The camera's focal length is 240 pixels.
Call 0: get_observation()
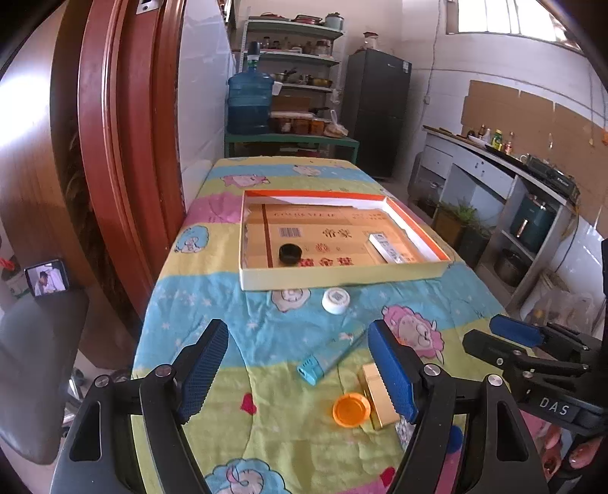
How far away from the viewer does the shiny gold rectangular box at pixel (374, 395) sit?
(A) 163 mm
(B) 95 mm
(A)
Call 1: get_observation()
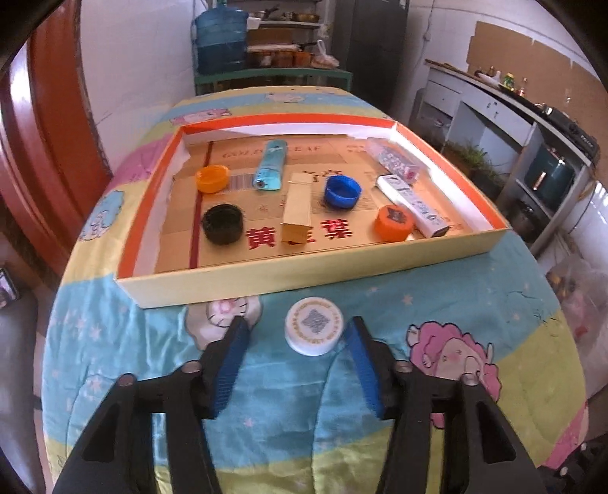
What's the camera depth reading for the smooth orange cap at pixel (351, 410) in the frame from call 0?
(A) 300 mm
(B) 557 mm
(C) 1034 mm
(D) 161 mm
(D)
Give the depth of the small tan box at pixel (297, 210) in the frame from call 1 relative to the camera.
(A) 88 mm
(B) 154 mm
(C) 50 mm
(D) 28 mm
(B)
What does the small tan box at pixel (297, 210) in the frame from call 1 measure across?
18 mm.
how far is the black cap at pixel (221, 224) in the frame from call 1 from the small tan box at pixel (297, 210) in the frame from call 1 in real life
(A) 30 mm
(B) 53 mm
(B)
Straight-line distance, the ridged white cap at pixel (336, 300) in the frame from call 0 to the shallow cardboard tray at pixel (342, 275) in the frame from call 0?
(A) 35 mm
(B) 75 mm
(A)
